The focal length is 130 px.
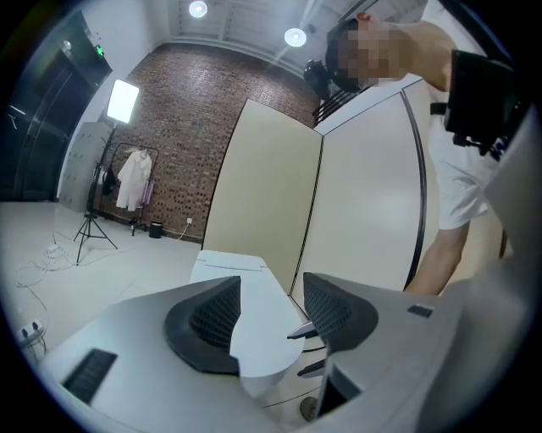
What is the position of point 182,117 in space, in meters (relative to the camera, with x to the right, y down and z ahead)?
(-1.815, -1.948, 1.883)

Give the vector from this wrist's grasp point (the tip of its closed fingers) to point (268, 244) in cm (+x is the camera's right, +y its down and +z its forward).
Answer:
(-4.2, 20.6, 96.4)

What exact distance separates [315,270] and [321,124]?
2.827 m

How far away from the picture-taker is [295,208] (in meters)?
1.147

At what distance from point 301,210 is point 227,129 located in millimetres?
2300

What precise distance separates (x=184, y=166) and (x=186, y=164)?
0.186ft

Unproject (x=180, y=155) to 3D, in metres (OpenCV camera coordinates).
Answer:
(-1.716, -1.111, 1.960)

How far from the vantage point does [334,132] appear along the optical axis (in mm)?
1057

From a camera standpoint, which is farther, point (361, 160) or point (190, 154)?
point (190, 154)

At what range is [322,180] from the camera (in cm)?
114.3

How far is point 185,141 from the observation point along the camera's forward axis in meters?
1.968

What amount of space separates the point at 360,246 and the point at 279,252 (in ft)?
2.165

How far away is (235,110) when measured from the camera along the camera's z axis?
2237mm

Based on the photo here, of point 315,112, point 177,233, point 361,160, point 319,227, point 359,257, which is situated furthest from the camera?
point 315,112

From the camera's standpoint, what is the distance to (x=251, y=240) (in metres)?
1.015

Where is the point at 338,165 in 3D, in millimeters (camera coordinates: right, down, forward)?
(552, -417, 974)

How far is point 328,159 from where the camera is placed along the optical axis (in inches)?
43.62

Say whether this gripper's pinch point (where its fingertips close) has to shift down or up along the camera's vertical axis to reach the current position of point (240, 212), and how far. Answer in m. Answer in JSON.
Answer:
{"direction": "up", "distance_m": 0.068}

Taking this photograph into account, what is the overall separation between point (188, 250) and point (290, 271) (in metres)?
1.546

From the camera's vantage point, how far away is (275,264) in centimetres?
111.1

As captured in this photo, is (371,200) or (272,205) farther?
(272,205)

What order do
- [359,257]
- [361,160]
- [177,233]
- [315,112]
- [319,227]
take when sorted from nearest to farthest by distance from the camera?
[359,257]
[361,160]
[319,227]
[177,233]
[315,112]

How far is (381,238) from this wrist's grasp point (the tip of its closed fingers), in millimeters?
738

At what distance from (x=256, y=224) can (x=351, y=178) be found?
0.808 meters

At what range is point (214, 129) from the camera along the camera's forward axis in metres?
2.138

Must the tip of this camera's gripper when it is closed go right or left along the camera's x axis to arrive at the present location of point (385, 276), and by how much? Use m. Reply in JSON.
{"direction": "right", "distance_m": 0.563}

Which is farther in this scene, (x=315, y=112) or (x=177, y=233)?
(x=315, y=112)
